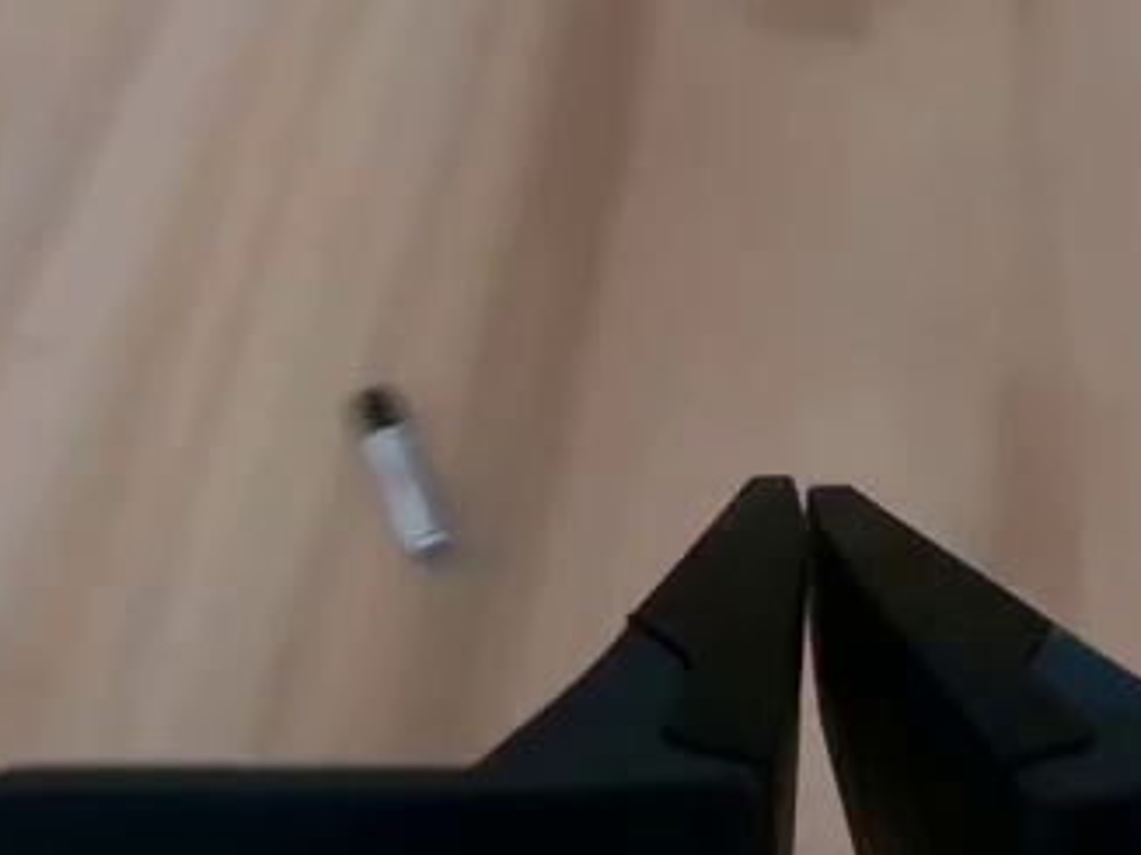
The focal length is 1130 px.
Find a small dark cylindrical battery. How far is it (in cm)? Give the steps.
Pixel: (378, 406)
Edges: (369, 388), (431, 551)
Span in the image = √((431 − 369)² + (551 − 388)²) = 174 px
True span ≈ 4.3 cm
Distance from the camera = focal length × true span / span in the image = 1130 × 4.3 / 174 = 27.9 cm
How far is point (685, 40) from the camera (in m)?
0.342
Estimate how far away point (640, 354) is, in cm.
29.6
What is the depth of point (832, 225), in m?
0.319
